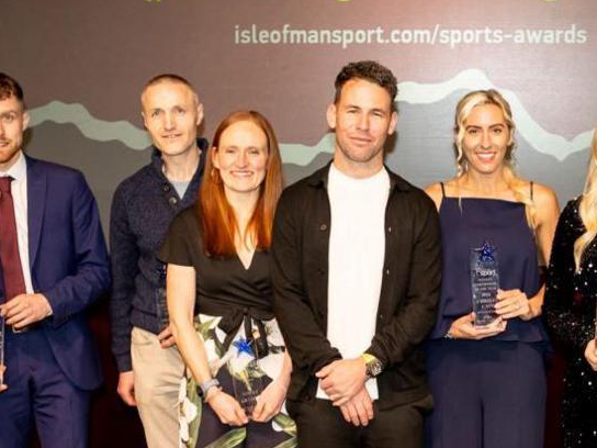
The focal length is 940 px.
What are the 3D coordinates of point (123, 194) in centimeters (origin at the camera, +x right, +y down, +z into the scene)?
(-62, -10, 361)

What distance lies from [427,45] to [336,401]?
231 centimetres

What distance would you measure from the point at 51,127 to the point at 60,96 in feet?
0.54

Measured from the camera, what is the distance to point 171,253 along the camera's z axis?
10.2ft

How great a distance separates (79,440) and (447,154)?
7.10ft

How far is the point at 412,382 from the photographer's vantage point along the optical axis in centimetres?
288

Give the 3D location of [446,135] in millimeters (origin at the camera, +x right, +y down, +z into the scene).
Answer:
(725, -438, 4624)

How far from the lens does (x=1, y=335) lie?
338cm

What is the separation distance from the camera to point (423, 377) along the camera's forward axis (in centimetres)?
291

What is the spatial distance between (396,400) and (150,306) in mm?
1054

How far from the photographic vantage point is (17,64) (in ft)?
16.7

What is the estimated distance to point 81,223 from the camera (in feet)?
11.8

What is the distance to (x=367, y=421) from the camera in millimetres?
2848

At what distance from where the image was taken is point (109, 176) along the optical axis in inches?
195

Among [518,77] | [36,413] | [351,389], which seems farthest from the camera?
[518,77]

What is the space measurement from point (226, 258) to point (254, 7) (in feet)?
6.84

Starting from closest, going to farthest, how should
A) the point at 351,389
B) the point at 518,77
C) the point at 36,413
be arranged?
the point at 351,389 < the point at 36,413 < the point at 518,77

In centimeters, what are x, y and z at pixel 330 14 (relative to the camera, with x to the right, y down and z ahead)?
(16, -102, 468)

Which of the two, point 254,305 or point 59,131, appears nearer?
point 254,305

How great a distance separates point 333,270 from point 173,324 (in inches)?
21.5

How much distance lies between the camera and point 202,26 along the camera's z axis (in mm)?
4849

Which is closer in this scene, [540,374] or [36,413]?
[540,374]
